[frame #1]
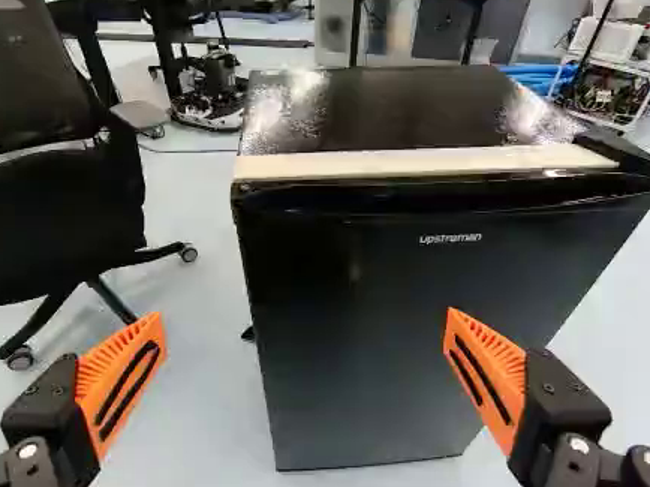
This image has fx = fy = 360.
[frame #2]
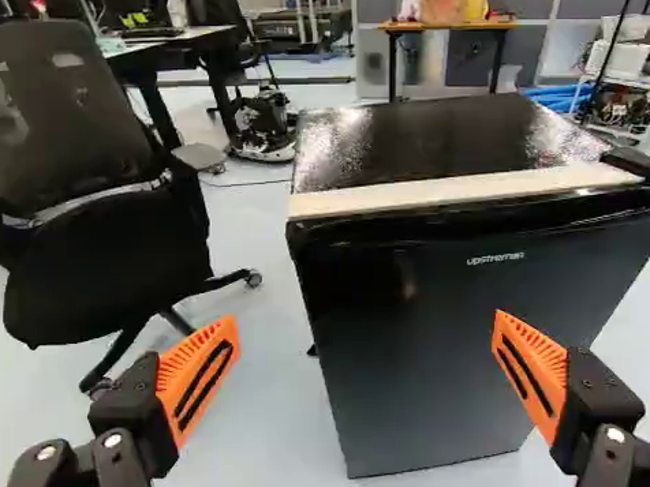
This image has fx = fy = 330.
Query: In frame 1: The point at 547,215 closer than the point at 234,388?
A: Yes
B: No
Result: A
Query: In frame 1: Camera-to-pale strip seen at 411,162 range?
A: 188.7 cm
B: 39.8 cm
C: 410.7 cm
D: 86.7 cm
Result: B
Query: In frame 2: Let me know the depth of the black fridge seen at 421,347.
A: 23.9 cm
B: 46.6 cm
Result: B
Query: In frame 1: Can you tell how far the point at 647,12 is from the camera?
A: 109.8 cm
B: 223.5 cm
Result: B
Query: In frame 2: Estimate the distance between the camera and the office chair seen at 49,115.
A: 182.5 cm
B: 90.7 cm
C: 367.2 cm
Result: B
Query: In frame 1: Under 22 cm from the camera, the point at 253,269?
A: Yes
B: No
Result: B
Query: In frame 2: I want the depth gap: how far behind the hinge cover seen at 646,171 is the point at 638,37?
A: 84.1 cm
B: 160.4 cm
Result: B
